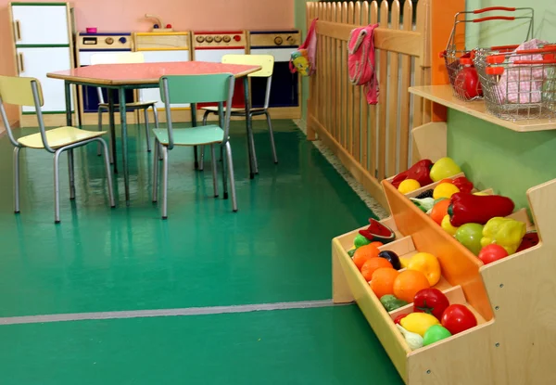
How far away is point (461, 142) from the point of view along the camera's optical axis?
2.75 m

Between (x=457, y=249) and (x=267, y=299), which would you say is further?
(x=267, y=299)

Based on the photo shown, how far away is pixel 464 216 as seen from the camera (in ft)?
7.11

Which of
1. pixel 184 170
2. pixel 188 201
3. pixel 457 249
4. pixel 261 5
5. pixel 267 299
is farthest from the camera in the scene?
pixel 261 5

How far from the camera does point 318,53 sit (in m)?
5.79

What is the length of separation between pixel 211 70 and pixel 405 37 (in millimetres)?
1683

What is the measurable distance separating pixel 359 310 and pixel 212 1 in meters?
5.57

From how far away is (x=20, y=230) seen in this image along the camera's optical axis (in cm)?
375

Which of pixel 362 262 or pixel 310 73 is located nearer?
pixel 362 262

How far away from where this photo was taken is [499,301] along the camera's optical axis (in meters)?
1.86

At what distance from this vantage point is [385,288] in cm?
229

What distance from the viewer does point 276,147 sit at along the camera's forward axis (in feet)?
19.3

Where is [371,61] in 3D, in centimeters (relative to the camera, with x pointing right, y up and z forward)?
(53, 75, 392)

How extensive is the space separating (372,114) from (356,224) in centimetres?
74

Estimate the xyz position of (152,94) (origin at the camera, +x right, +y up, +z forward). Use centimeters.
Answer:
(-129, 101, 705)

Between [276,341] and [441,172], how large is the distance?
0.92 m

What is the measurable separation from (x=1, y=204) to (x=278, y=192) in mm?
1725

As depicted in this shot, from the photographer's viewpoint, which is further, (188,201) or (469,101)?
(188,201)

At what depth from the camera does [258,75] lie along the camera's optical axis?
16.5 feet

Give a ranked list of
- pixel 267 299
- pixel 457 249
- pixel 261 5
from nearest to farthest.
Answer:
pixel 457 249 → pixel 267 299 → pixel 261 5

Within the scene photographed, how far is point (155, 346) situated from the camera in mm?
2432

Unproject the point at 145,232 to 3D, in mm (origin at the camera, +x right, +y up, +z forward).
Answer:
(-717, -216, 3717)

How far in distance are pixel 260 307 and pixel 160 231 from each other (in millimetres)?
1170
